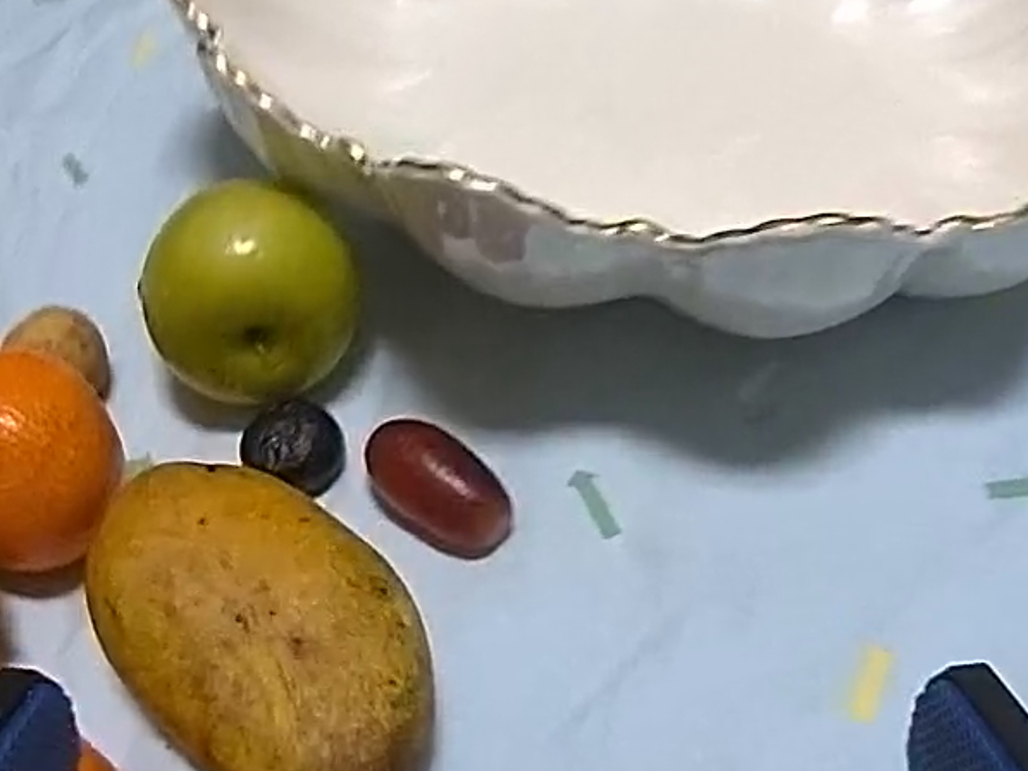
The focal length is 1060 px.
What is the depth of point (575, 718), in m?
0.183
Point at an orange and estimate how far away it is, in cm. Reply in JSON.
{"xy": [23, 450], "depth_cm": 18.6}
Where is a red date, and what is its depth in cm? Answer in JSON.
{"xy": [424, 474], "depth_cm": 20.6}
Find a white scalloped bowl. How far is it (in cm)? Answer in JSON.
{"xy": [758, 45], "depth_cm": 31.7}
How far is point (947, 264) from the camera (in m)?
0.191
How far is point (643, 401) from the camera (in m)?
0.232
